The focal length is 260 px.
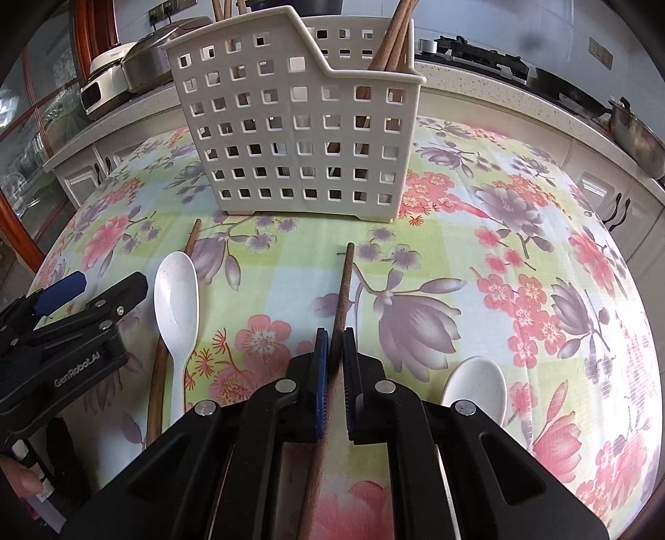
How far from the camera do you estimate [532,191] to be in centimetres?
22.4

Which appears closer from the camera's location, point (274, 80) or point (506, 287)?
point (274, 80)

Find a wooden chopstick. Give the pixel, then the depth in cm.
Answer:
(342,286), 15.2 cm

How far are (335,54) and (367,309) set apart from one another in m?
0.189

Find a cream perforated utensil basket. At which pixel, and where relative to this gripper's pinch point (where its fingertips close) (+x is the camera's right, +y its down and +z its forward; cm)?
[299,137], offset (-2.2, -11.8, 0.6)

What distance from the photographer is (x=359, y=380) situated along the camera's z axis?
84 mm

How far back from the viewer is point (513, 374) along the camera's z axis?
0.374 ft

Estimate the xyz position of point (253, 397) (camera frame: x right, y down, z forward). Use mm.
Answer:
(-25, 38, 71)

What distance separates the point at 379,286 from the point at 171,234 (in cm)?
17.9

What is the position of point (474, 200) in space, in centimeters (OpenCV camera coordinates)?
(12.9, -6.8, 20.6)

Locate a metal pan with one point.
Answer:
(636,137)

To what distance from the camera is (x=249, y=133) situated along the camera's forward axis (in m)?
0.136

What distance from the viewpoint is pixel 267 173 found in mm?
160

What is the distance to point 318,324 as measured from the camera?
5.50 inches

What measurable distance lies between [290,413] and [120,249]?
23.5 centimetres

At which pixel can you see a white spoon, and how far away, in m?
[177,299], 0.132 m

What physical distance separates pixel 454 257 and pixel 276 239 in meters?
0.126

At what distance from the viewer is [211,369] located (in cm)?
12.4

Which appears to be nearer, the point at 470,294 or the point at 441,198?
the point at 470,294

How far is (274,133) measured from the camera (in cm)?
13.5

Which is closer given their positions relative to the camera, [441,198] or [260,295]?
[260,295]
